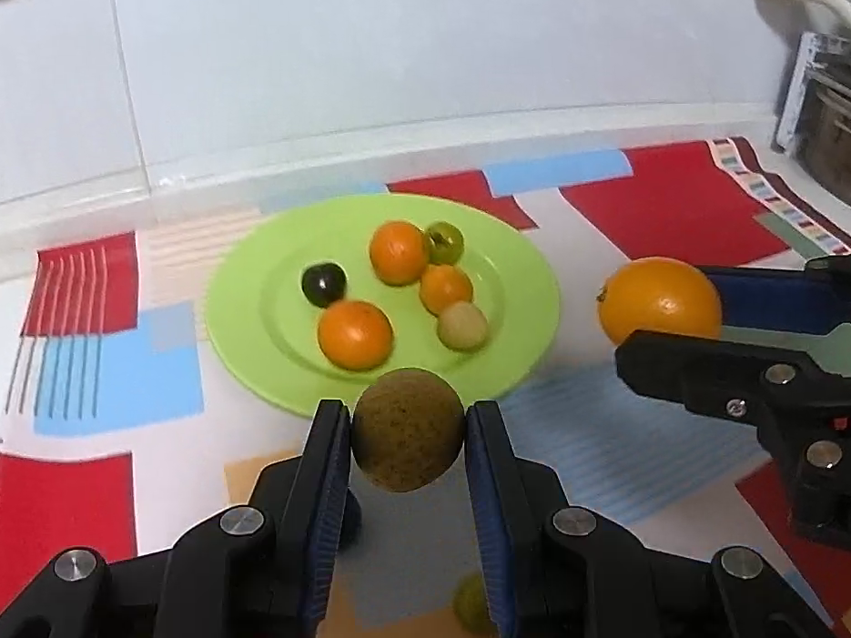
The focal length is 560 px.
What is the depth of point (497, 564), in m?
0.077
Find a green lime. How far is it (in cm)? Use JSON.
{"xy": [469, 604], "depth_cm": 18.5}
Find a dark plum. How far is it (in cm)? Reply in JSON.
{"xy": [323, 283], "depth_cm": 33.8}
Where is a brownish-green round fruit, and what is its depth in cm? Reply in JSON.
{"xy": [408, 428], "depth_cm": 11.3}
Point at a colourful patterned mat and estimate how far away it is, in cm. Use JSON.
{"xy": [77, 502], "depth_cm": 22.9}
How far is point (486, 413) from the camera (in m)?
0.113
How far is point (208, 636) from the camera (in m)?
0.054
